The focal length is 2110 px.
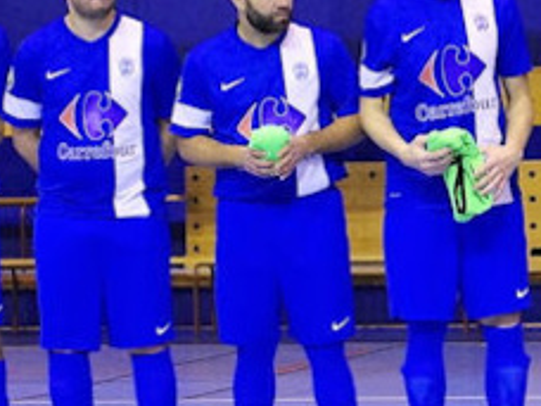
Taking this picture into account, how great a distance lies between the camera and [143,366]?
7.83 metres

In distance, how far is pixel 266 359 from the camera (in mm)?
7791

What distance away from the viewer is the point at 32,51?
25.8ft

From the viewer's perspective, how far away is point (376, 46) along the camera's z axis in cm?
771

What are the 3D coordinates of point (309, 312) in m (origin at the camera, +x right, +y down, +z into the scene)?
(0.14, 0.40, 7.68)

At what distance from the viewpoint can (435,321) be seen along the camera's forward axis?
7.65m

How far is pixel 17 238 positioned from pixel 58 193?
38.9ft

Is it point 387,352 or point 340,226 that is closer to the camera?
point 340,226

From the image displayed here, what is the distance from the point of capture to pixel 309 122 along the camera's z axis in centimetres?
775

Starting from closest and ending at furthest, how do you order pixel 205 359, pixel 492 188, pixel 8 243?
1. pixel 492 188
2. pixel 205 359
3. pixel 8 243

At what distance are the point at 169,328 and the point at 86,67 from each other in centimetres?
102

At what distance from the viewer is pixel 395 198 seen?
7.69m

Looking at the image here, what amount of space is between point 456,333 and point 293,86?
10787 mm

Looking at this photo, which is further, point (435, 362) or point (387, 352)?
point (387, 352)

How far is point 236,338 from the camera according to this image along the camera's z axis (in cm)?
774

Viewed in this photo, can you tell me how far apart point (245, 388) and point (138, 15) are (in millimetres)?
12214

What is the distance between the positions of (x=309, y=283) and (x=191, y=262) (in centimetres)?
1102

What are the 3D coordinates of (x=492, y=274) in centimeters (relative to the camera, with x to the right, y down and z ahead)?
(80, 26, 757)

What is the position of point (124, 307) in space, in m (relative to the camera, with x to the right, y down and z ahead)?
(-0.53, 0.38, 7.75)

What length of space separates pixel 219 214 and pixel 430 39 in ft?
3.38

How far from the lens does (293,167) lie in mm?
7568

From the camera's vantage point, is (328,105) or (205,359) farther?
(205,359)

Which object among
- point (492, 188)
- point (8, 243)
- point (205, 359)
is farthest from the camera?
point (8, 243)
